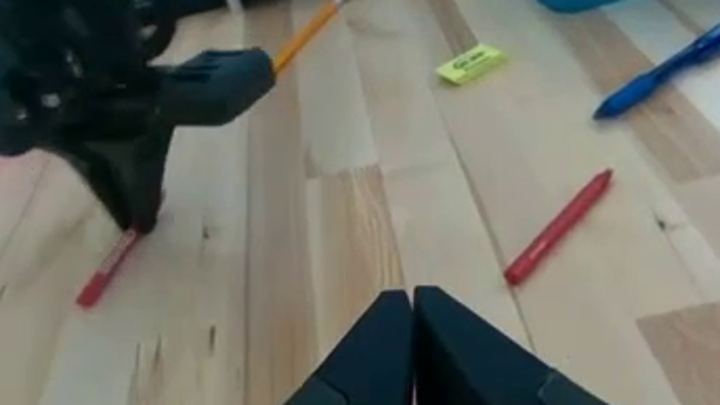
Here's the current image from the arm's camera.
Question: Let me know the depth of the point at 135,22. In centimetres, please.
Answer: 31.3

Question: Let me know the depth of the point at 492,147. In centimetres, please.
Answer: 38.4

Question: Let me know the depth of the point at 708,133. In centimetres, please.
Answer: 35.6

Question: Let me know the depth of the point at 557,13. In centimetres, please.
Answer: 48.8

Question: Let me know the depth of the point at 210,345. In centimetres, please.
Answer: 31.1

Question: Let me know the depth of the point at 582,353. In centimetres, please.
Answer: 26.6

